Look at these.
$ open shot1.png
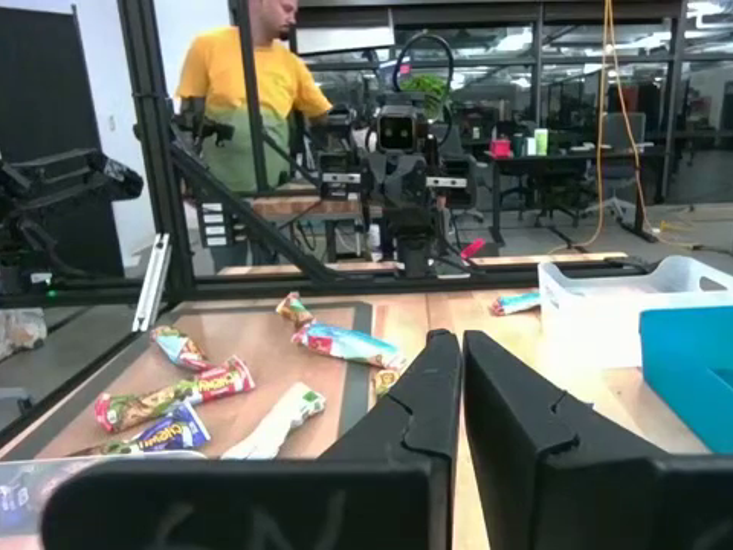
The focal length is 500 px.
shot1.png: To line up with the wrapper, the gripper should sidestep left.
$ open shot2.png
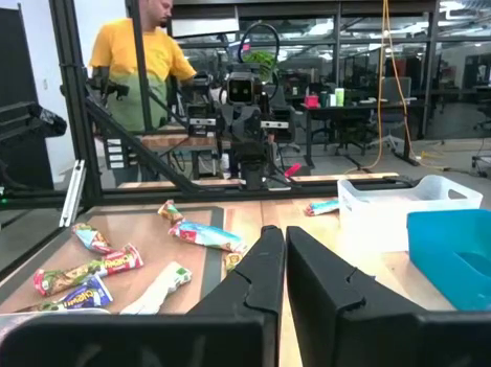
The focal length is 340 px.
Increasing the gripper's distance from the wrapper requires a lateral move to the right.
